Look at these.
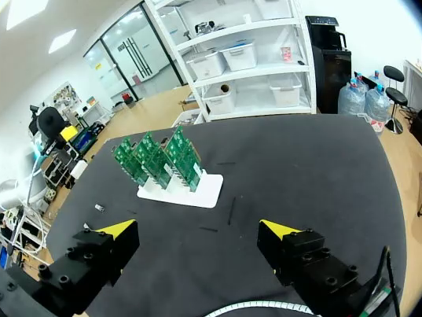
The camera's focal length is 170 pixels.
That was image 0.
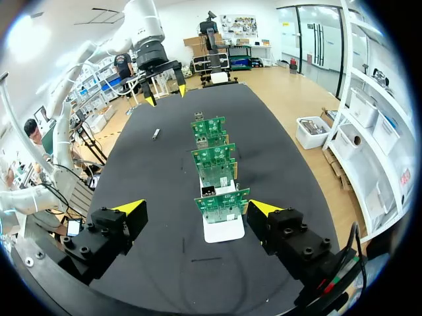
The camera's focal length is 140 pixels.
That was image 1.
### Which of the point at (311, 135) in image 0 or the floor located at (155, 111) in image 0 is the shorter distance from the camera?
the point at (311, 135) in image 0

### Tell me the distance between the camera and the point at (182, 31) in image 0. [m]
2.23 m

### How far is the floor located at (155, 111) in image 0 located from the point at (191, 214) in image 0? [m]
2.85 m

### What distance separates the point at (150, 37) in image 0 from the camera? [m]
2.61 m

